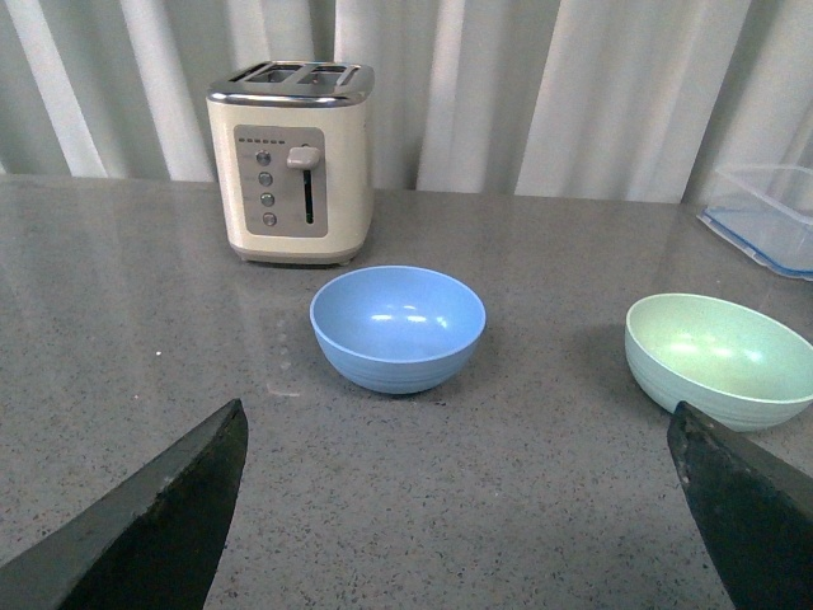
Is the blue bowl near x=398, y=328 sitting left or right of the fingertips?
left
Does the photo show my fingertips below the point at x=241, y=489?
no
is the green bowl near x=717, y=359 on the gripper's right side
yes
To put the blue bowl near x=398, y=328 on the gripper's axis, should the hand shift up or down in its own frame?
down
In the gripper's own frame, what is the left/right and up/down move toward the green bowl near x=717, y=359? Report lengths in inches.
9.7 in right / 6.7 in down
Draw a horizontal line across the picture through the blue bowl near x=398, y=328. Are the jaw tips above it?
no
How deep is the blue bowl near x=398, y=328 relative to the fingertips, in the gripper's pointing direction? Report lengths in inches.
11.8 in
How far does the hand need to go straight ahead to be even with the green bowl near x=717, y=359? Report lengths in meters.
0.260 m
